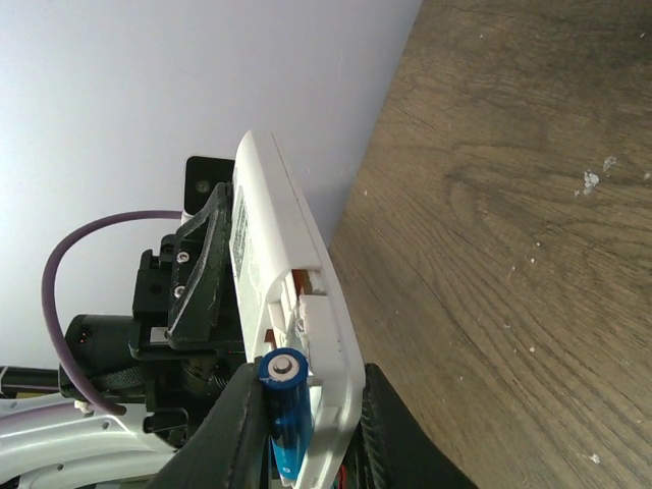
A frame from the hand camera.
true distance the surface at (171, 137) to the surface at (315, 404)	0.55 meters
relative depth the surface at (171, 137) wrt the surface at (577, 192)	0.30 meters
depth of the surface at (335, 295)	0.10 meters
